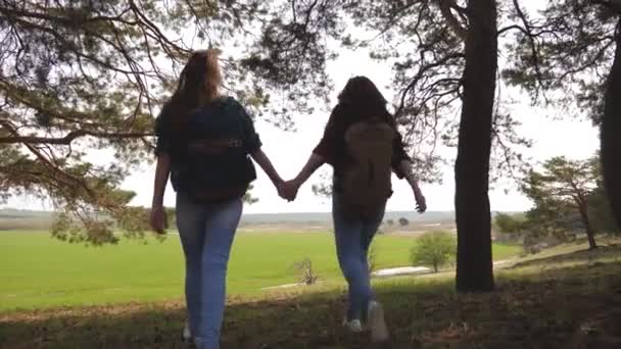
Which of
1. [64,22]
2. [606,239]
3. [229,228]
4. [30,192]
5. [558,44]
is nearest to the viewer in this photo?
[229,228]

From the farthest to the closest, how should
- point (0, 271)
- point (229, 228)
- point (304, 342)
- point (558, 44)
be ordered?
point (0, 271)
point (558, 44)
point (304, 342)
point (229, 228)

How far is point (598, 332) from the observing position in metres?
3.06

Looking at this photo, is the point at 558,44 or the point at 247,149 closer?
the point at 247,149

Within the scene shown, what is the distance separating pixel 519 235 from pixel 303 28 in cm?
3064

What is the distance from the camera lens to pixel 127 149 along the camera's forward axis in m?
10.2

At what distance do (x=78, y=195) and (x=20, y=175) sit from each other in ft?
3.41

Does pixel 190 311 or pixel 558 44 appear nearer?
pixel 190 311

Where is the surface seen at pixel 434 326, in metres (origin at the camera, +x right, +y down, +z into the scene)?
(0.81, 0.99, 3.76)

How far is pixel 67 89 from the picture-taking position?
7.95 meters

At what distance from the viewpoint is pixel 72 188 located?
10.6 m

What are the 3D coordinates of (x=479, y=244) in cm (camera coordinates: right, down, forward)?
(184, 76, 629)

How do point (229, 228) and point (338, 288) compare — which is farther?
point (338, 288)

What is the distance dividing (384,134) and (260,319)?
2.16m

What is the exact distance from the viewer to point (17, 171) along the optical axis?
34.2 feet

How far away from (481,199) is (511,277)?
135 inches

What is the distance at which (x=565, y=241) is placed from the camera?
3459 cm

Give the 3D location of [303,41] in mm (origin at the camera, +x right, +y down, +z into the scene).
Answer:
(-76, -1521, 6590)

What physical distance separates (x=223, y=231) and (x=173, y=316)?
3.15 m

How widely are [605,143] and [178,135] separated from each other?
9.42 feet

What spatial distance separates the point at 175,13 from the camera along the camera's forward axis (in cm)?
893

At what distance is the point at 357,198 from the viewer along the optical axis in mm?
3275

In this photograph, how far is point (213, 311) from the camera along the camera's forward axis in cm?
274
